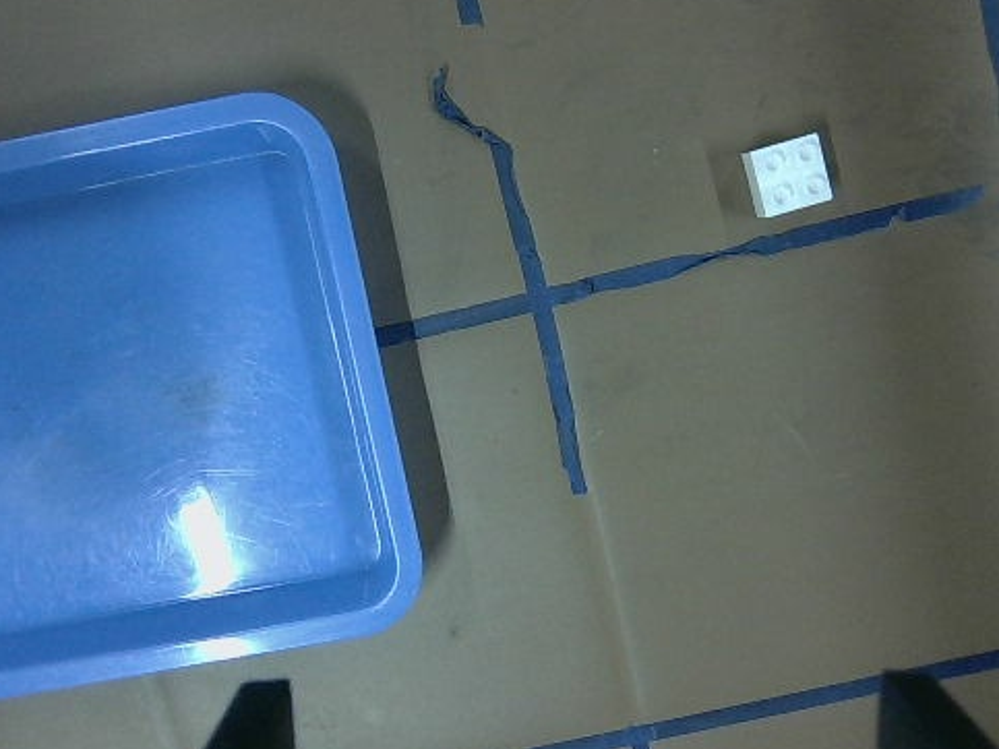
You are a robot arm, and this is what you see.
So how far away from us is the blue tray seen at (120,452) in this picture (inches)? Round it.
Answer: Somewhere near 19 inches.
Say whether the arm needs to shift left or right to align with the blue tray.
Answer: The answer is left.
